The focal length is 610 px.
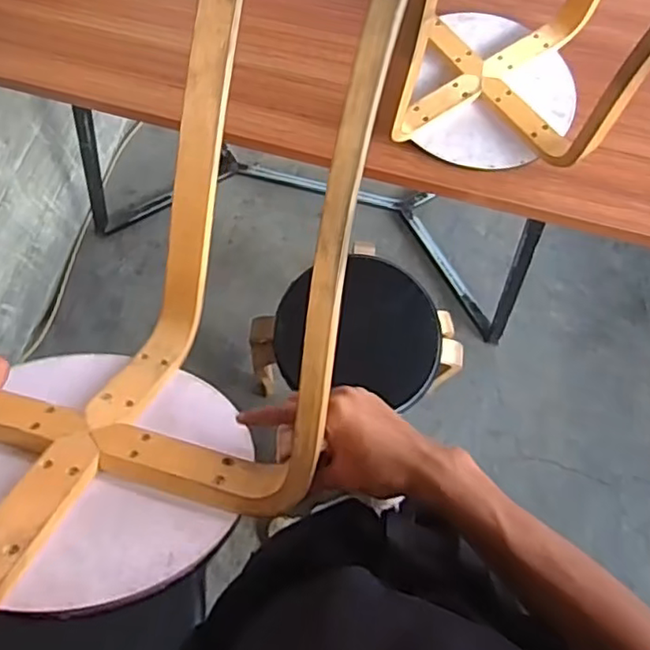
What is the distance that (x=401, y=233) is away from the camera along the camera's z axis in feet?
5.247

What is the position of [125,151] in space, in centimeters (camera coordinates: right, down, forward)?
(-57.0, -50.3, 164.3)

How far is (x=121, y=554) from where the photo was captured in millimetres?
478

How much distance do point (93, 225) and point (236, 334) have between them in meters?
0.512

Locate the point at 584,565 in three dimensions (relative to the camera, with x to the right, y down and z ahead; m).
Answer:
(0.172, 0.150, 0.469)

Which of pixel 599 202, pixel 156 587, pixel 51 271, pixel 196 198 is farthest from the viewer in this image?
pixel 51 271

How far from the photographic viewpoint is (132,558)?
476 mm

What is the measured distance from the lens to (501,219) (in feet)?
5.227

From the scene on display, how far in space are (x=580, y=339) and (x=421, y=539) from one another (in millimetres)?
1140

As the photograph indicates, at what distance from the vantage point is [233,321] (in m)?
1.466

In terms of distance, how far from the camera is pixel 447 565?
0.527 m

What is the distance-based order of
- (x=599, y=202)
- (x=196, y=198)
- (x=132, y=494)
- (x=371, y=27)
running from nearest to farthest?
(x=371, y=27) < (x=132, y=494) < (x=196, y=198) < (x=599, y=202)

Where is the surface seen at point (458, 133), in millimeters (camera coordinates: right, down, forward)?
(195, -283, 851)

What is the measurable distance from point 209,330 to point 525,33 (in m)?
0.933

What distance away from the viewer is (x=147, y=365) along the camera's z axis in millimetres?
639

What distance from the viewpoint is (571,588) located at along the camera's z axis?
17.92 inches

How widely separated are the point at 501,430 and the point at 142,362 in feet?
3.554

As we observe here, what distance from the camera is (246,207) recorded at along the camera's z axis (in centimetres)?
157.1

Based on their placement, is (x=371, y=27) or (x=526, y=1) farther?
(x=526, y=1)

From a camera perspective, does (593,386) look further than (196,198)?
Yes

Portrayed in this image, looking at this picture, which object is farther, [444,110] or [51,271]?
[51,271]

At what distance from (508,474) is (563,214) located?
793 mm

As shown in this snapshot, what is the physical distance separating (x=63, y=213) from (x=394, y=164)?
0.957m
